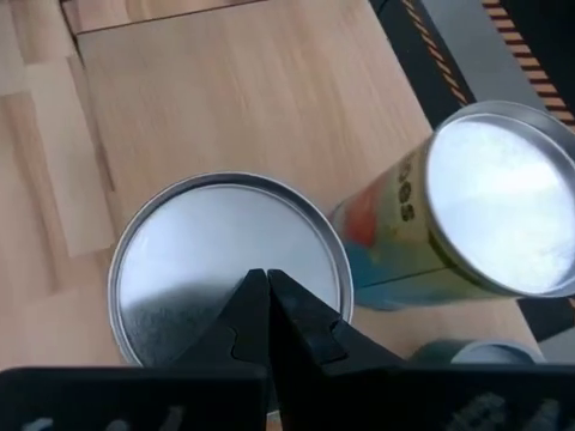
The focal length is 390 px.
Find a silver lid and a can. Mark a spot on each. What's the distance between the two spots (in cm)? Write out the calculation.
Silver lid: at (228, 223), depth ~ 11.8 cm
Can: at (480, 223), depth ~ 12.1 cm
Offset in the image plane ~ 7.9 cm
Depth offset = 12.1 - 11.8 = 0.3 cm
Total distance = sqrt(offset in the image plane**2 + depth offset**2) = sqrt(7.9**2 + 0.3**2) = 7.9 cm
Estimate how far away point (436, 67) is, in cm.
151.5
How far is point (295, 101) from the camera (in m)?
0.239
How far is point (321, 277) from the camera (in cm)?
11.8
